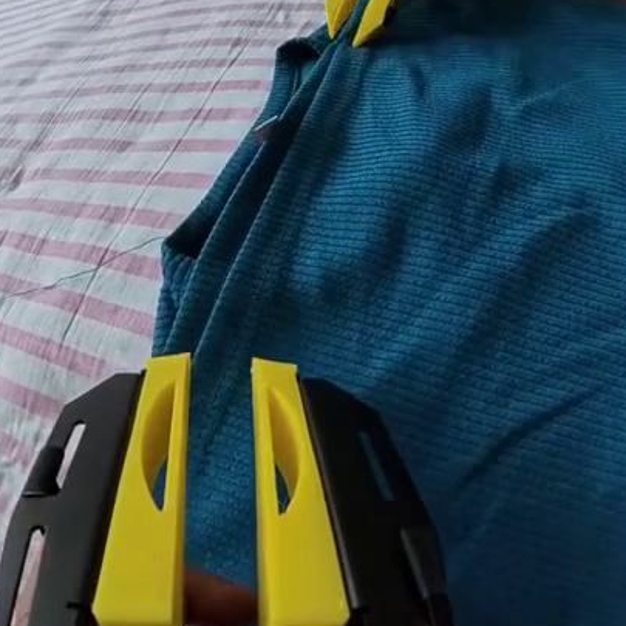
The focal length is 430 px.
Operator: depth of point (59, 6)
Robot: Approximately 21.7 in.
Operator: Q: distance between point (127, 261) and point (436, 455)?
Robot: Approximately 9.2 in.
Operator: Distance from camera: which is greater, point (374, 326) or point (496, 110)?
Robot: Point (496, 110).
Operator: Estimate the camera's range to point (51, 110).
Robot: Approximately 15.7 in.
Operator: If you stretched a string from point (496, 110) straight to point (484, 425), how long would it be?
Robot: Approximately 9.0 in.
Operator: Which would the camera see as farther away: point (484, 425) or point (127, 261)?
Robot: Point (127, 261).
